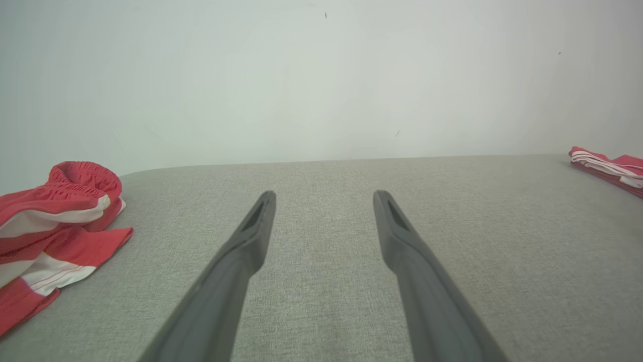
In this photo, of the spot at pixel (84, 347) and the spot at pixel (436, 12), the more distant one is the spot at pixel (436, 12).
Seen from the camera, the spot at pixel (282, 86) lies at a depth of 0.52 m.
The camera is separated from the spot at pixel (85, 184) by 0.28 m.
